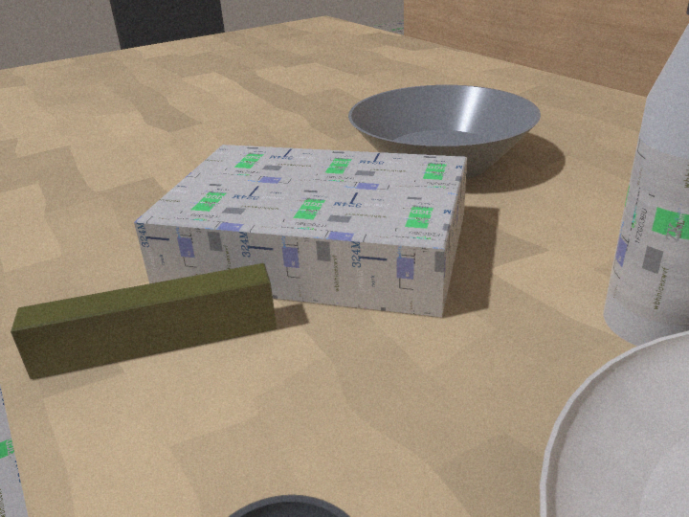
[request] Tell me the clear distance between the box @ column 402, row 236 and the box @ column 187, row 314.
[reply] approximately 8 mm
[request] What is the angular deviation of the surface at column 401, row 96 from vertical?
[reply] approximately 38 degrees
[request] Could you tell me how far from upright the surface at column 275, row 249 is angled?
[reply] approximately 0 degrees
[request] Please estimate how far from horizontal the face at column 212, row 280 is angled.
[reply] approximately 0 degrees
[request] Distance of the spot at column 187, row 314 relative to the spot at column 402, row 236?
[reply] approximately 98 mm
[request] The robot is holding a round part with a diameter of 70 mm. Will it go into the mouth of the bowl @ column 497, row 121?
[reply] yes
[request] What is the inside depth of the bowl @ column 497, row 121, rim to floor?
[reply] approximately 27 mm
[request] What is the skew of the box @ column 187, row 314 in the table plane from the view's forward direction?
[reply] approximately 76 degrees
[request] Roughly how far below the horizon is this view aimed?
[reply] approximately 31 degrees
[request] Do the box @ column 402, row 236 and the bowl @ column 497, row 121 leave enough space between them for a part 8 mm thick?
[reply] yes
